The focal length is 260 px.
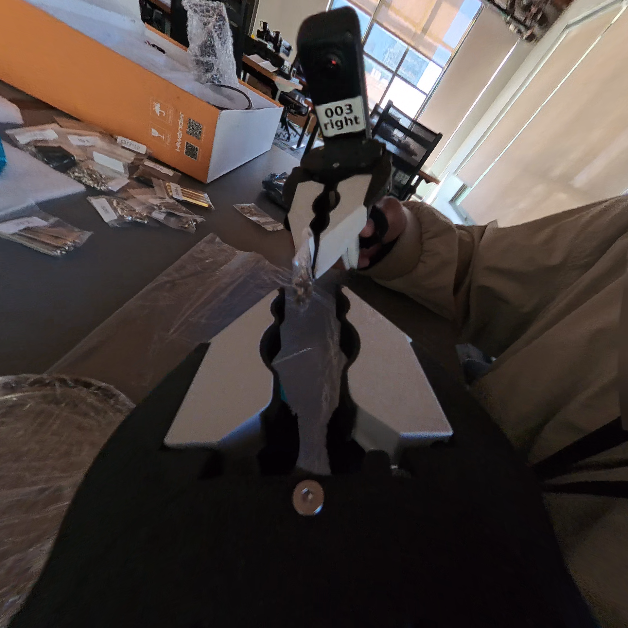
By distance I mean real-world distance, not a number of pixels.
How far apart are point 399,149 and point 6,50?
7.008ft

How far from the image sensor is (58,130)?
259 millimetres

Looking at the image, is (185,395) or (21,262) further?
(21,262)

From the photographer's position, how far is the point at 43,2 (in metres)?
0.343

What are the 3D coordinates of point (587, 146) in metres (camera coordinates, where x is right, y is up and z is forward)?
(2.392, 1.464, 2.301)

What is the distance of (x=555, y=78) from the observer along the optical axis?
3.218 meters

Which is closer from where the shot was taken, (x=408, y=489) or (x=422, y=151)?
(x=408, y=489)

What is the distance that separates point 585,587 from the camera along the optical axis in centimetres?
17.6

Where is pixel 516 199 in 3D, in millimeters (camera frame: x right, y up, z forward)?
(2188, 1237, 2850)

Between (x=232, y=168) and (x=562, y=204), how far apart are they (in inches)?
118.76

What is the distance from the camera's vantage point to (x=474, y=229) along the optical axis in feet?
1.375

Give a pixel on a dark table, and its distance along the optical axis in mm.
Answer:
[84, 289], 178 mm

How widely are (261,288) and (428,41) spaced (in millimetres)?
6614

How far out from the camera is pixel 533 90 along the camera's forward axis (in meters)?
3.543

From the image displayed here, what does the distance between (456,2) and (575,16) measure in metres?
1.817

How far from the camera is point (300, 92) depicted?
305.9 cm

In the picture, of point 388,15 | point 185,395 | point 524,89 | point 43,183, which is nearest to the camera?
point 185,395

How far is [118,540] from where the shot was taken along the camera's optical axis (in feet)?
0.146

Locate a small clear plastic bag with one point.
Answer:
(301, 289)
